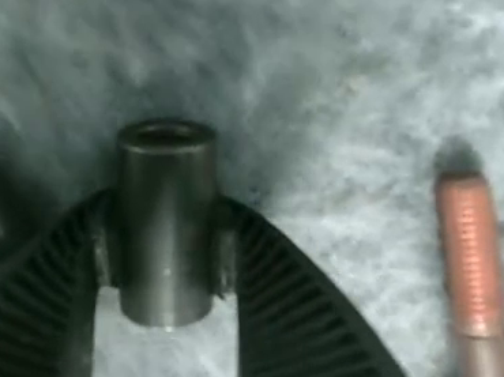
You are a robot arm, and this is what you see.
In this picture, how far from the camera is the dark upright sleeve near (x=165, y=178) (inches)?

3.9 inches

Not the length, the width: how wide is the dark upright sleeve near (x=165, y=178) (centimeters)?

1.9 centimeters

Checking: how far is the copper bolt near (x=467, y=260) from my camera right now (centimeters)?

11.1 centimeters

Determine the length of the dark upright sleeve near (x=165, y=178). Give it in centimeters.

3.6 centimeters

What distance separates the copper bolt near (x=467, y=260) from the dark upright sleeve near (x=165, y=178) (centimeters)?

5.7 centimeters

